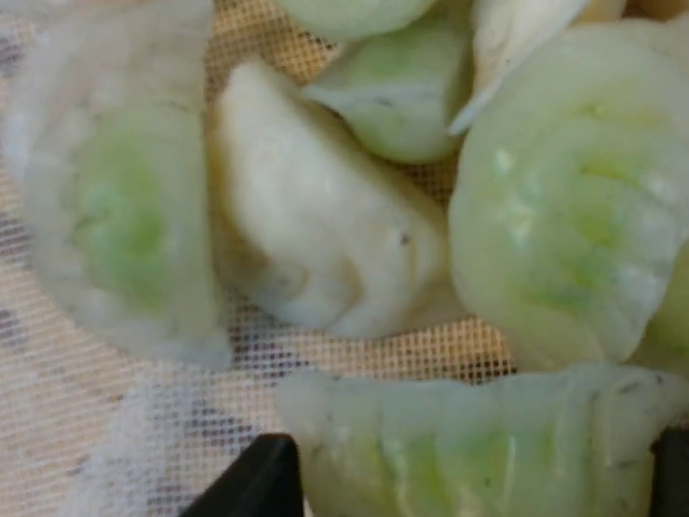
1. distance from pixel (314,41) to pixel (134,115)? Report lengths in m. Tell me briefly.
Close to 0.037 metres.
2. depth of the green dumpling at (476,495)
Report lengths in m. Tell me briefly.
Close to 0.097 metres.
